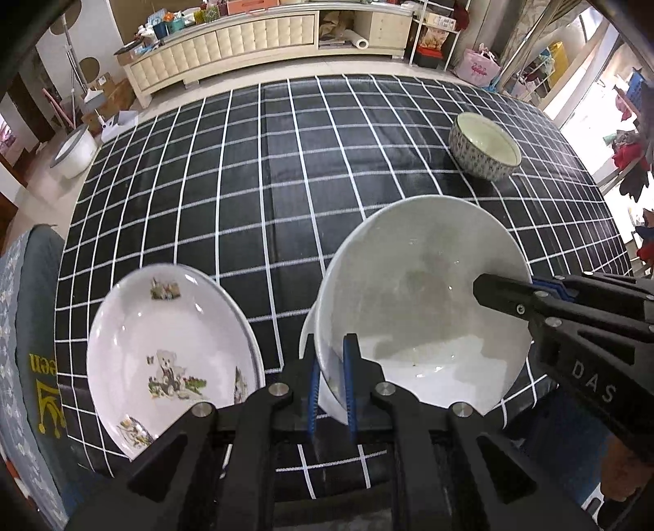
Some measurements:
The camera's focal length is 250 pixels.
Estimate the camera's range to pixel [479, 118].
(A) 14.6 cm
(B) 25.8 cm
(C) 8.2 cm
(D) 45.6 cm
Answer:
(B)
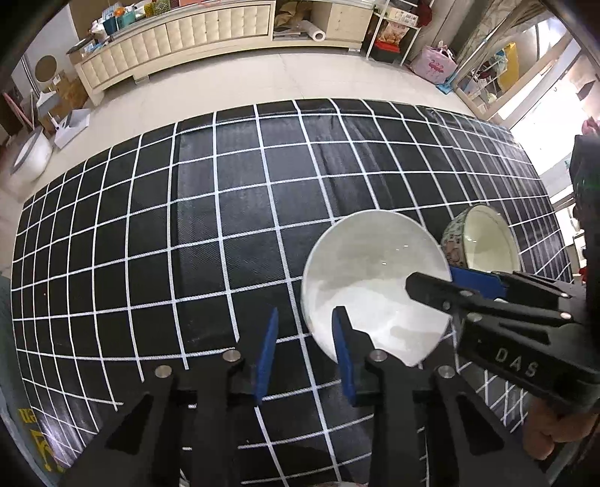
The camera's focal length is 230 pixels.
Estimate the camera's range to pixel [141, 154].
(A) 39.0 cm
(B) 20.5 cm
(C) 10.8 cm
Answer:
(B)
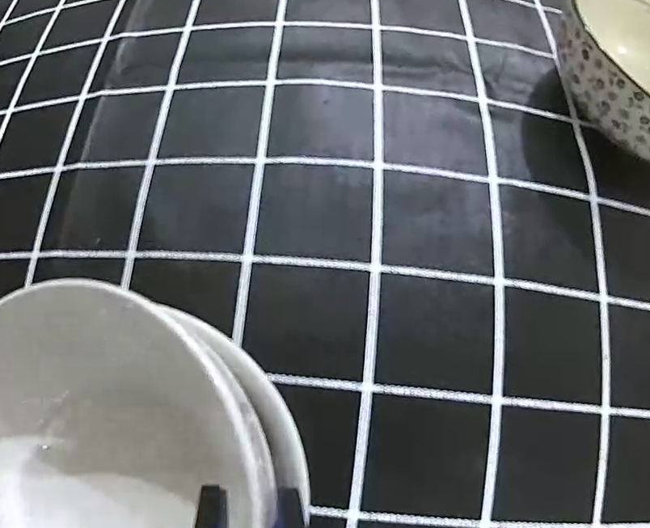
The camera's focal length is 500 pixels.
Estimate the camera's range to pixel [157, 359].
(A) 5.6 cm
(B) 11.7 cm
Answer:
(B)
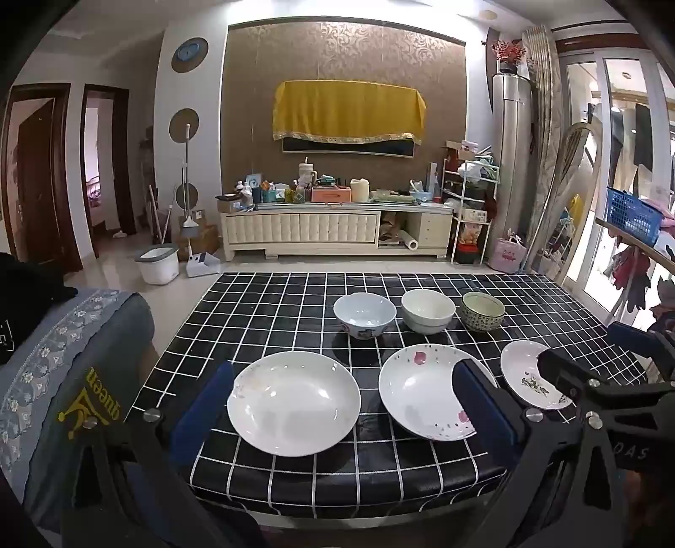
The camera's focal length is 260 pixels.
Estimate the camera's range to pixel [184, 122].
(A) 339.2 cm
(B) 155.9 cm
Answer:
(B)
